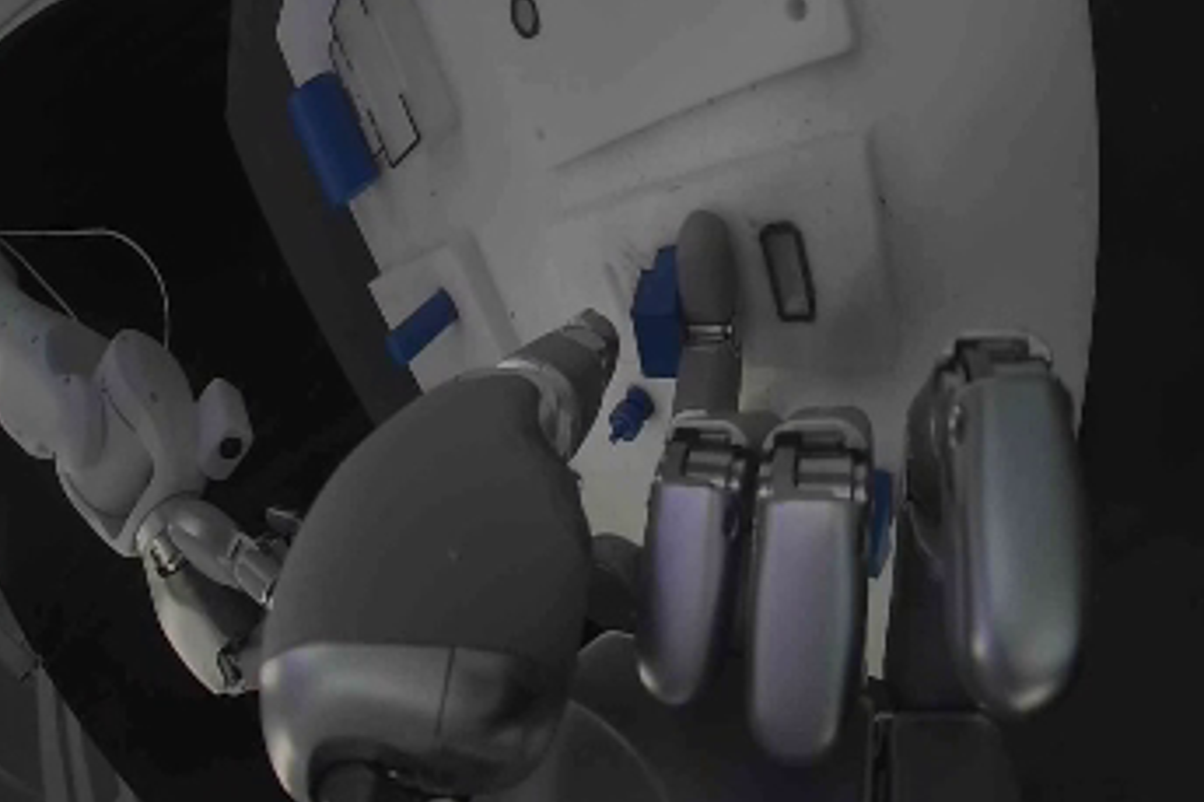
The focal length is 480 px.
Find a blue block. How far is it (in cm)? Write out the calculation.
Pixel: (327, 120)
Endpoints: (307, 80), (356, 189)
Span in the image = sqrt((356 - 307)**2 + (189 - 80)**2) = 120 px
Physical span ~ 5.8 cm
Depth = focal length * physical span / span in the image = 480 * 5.8 / 120 = 23.2 cm
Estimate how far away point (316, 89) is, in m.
0.207
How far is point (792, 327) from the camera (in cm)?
12.5
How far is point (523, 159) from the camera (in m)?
0.169
